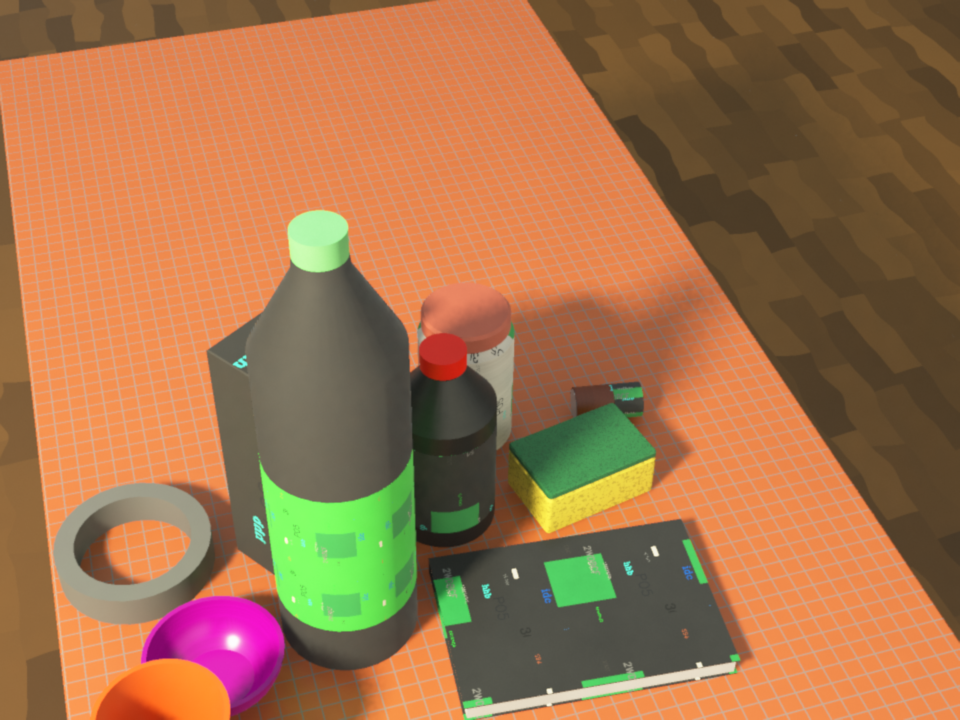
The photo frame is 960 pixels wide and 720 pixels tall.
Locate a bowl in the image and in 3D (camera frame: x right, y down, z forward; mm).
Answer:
[223,644], at (-161, 179, 902)

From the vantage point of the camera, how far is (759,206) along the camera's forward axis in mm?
2481

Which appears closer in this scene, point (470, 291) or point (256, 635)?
point (256, 635)

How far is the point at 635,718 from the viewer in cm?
87.2

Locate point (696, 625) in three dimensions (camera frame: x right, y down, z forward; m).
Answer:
(0.137, 0.168, 0.907)

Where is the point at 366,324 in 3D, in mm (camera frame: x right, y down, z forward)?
(-59, -18, 740)

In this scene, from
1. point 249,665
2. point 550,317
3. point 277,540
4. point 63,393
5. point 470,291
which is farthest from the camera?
point 550,317

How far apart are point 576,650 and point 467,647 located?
0.068 meters

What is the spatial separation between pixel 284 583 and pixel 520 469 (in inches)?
7.77

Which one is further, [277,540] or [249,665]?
[249,665]

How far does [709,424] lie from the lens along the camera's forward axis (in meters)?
1.060

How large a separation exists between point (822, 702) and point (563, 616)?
0.548ft

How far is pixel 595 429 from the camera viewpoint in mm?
998

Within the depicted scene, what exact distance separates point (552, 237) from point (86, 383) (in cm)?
40.5

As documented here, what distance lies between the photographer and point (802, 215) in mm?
2463

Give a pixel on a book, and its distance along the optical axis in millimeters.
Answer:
(578, 619), 909 millimeters

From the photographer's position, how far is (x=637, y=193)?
1.275m

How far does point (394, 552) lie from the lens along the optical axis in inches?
33.17

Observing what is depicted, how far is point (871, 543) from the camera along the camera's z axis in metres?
0.977
